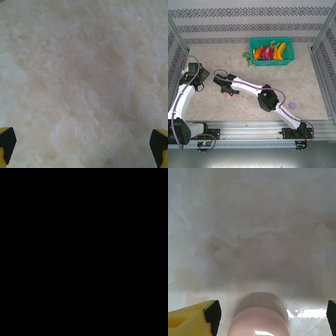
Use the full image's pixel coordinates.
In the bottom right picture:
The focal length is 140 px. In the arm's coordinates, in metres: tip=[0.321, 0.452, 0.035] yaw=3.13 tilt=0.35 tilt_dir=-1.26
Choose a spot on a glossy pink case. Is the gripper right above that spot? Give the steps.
Glossy pink case: at (258, 324)
Going straight down, the gripper lands at: (277, 293)
Gap right in the picture ~ -0.014 m
Gap up in the picture ~ -0.020 m
Picture right, in the arm's axes = (cos(yaw), sin(yaw)) = (cos(3.13), sin(3.13)) = (-1.000, 0.012)
Picture up, in the arm's axes = (-sin(yaw), cos(yaw)) = (-0.012, -1.000)
Move = gap right * picture right + gap up * picture up = -0.014 * (-1.000, 0.012) + (-0.020) * (-0.012, -1.000) = (0.014, 0.020) m
Target = tip + move = (0.321, 0.452) + (0.014, 0.020) = (0.335, 0.472) m
Length of the move = sqrt(0.014**2 + 0.020**2) = 0.024 m
Lined up (within 0.02 m)? 0.024 >= 0.02, so no
